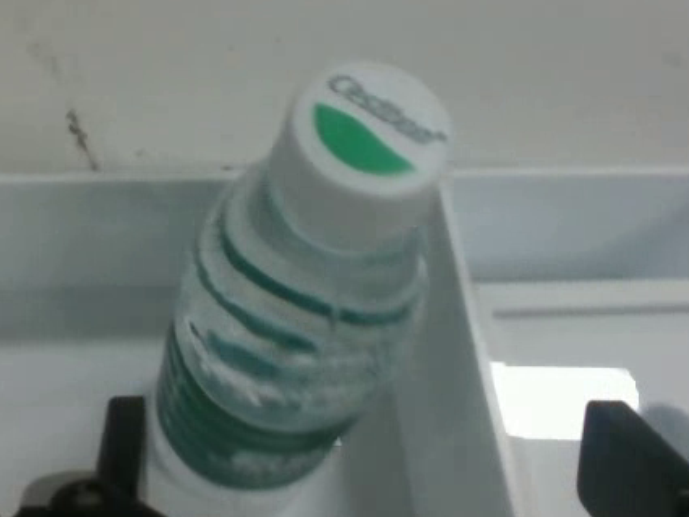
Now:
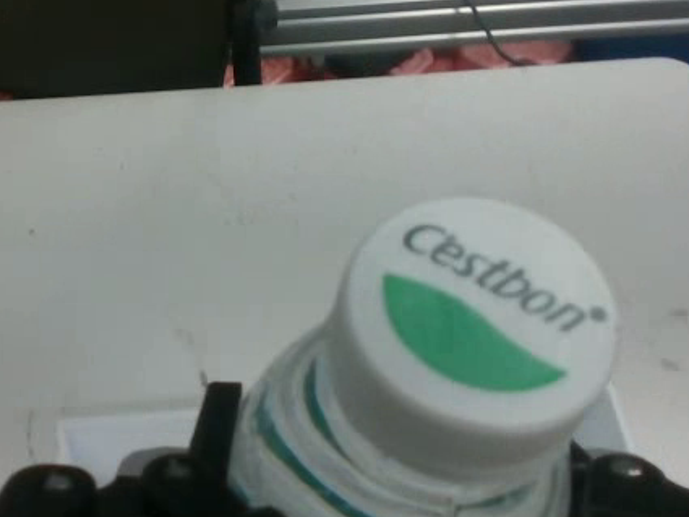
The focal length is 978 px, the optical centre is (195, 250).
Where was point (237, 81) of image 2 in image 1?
out of view
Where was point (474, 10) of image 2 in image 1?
out of view
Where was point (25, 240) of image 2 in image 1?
out of view
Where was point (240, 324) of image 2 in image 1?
[128, 55]
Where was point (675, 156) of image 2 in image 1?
out of view
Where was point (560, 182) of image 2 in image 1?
out of view
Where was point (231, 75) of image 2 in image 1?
out of view
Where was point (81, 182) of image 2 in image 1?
out of view
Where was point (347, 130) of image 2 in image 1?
out of view
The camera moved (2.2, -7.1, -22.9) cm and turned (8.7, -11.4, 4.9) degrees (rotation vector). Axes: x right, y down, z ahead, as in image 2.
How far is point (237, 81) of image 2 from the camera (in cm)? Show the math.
In image 1: out of view, so can't triangulate
Estimated depth ≈ 84.1 cm
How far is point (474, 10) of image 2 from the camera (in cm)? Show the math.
In image 1: out of view, so can't triangulate
Estimated depth ≈ 83.3 cm
